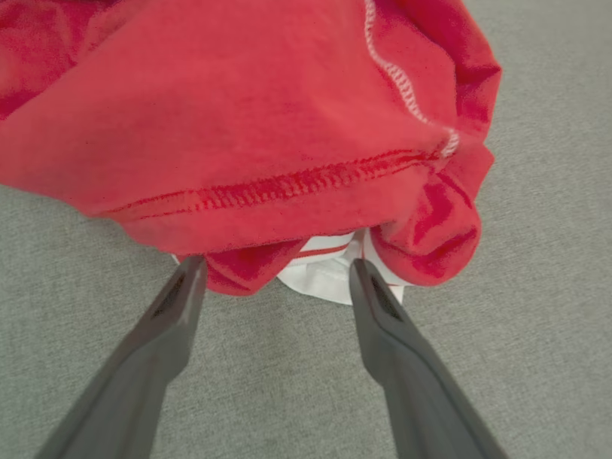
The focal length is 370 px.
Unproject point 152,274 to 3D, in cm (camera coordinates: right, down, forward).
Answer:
(-6.7, 2.0, 15.5)

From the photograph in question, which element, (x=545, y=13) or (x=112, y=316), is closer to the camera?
(x=112, y=316)

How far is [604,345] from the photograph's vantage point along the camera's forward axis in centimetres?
16.9

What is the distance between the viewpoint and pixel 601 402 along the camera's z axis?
6.25 inches

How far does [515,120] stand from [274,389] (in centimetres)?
19.6

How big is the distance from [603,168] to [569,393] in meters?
0.130

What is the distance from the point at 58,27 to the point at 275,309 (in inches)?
4.94

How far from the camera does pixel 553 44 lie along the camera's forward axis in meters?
0.260

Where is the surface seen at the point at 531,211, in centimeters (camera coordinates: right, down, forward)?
(11.4, -0.9, 19.1)

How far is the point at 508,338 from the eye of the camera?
16.3 centimetres

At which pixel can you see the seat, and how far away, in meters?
(592,284), 0.181 meters

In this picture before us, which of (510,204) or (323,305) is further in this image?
(510,204)

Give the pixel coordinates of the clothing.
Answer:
[223,80]

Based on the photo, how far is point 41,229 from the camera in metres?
0.160

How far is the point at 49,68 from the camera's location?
0.368ft

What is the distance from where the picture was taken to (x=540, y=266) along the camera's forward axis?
18.0cm

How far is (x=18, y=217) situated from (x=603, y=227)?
0.954 feet

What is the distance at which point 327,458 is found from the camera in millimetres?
136

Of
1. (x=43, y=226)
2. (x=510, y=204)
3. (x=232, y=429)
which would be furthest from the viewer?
(x=510, y=204)
